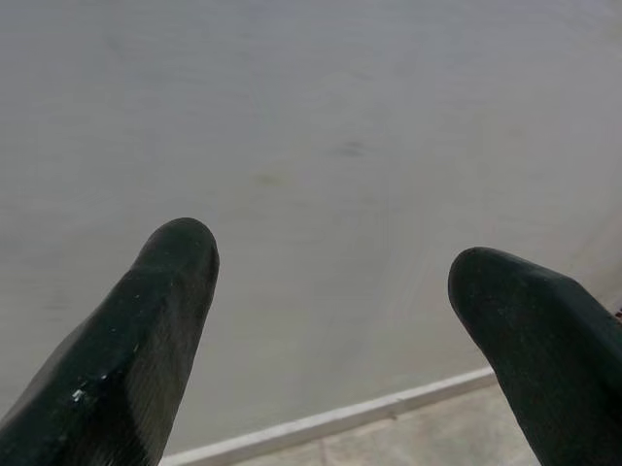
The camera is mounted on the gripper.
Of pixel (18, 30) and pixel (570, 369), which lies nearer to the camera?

pixel (570, 369)

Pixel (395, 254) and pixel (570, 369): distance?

15.4 inches

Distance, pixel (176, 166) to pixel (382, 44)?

6.9 inches

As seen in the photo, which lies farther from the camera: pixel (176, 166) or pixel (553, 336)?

pixel (176, 166)

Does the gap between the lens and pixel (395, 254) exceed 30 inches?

no

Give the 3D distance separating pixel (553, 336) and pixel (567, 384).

0.3 inches

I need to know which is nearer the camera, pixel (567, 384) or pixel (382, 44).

pixel (567, 384)

